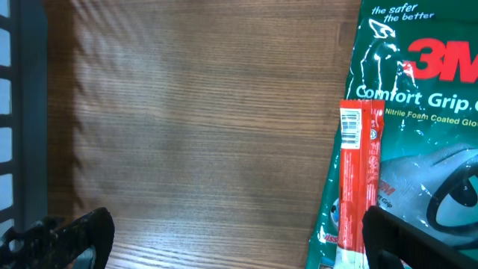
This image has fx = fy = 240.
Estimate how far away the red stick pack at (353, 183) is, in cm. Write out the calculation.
Physical size ≈ 2.8 cm
Edge pixels: (339, 183), (377, 185)
Apparent size = √((377 − 339)² + (185 − 183)²) = 38 px
Depth = focal length × physical size / apparent size = 240 × 2.8 / 38 = 17.7 cm
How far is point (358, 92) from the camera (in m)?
0.197
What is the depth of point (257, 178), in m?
0.220
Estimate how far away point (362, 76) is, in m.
0.196
